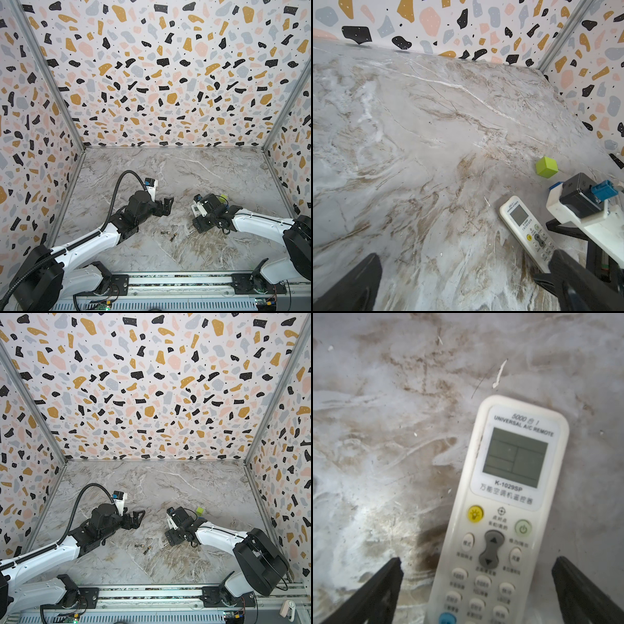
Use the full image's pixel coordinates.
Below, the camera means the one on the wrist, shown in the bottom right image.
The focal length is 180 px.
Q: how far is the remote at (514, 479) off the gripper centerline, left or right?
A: 2.0 centimeters right
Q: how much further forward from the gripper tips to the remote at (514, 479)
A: 1.9 centimeters
